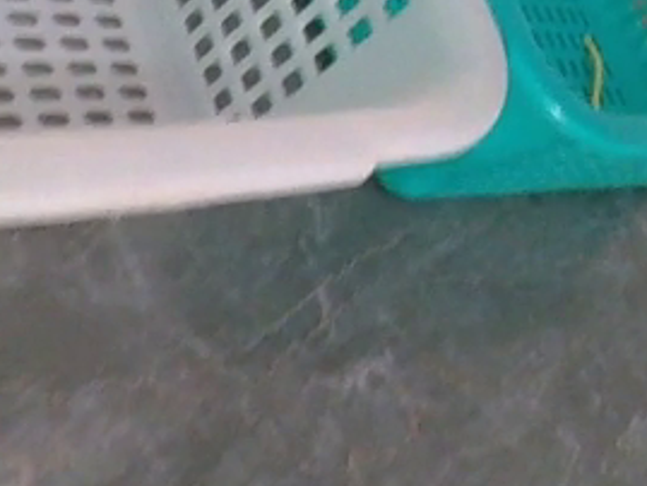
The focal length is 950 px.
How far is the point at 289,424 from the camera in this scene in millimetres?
299

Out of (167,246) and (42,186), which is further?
(167,246)

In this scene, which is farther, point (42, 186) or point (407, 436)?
point (407, 436)

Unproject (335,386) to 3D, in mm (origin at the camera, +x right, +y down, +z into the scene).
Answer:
(3, 47, 316)

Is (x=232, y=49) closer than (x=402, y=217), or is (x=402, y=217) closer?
(x=232, y=49)

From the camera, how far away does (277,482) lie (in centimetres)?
28.8

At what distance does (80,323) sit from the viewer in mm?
273

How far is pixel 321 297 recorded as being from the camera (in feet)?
1.08

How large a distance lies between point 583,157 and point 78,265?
0.16 m

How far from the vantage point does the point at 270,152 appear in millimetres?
197

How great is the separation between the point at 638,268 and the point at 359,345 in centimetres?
16.6

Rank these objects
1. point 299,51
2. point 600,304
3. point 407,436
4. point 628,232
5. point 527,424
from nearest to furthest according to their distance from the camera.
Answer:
point 299,51 → point 407,436 → point 527,424 → point 600,304 → point 628,232

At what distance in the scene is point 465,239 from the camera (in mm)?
381

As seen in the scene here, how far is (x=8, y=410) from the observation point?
25.0 cm

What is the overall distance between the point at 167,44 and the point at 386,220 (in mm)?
104

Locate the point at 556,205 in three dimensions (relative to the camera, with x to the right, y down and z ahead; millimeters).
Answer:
(99, -16, 423)

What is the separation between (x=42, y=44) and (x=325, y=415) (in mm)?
152

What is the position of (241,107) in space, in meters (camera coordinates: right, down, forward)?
(-0.027, -0.044, 0.304)

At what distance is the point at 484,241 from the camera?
387 mm

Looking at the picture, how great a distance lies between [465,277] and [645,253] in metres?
0.12

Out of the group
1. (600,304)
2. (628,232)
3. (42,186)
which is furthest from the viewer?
(628,232)

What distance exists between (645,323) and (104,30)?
10.20 inches

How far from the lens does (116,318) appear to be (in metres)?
0.28
